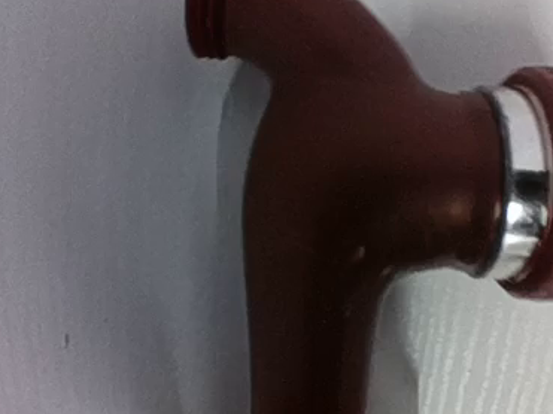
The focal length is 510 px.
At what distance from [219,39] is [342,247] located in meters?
0.03

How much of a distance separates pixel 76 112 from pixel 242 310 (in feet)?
0.15

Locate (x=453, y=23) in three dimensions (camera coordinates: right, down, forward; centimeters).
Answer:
(3.4, -3.6, 9.0)

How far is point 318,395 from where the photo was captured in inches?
2.57

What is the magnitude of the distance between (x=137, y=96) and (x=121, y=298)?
0.04 m

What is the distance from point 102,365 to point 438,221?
0.229ft

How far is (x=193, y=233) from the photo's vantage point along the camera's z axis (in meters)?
0.09

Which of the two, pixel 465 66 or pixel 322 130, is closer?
pixel 322 130

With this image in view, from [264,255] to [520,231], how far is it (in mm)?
33

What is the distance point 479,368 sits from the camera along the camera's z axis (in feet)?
0.33

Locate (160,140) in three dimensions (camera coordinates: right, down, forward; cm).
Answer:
(-2.1, -1.2, 8.8)

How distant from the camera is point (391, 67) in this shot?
0.205 feet

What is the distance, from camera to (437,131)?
0.06 metres

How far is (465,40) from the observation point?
9.1cm

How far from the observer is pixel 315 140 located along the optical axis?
6.0 centimetres

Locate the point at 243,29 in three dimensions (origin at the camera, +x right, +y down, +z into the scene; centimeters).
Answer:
(-0.5, -2.4, 6.5)

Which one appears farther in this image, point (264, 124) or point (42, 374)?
point (42, 374)

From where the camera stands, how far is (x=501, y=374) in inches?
4.01

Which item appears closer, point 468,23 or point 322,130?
point 322,130

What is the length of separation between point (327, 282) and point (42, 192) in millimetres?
57

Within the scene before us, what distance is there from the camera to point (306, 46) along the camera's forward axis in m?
0.06
